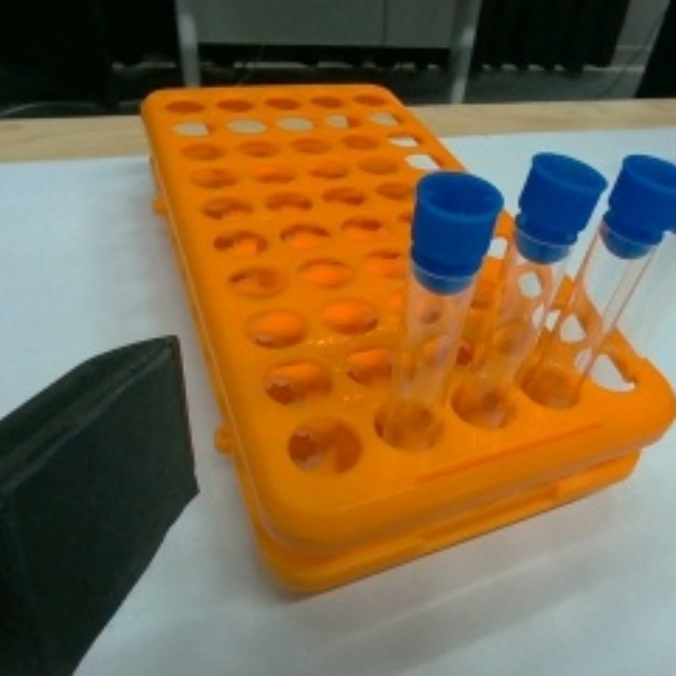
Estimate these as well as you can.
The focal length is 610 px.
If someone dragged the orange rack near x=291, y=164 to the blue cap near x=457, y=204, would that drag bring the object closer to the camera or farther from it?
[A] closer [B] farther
A
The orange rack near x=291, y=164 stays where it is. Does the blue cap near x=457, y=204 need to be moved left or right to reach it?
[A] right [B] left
B
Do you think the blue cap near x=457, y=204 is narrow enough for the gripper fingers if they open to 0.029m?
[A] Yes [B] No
A
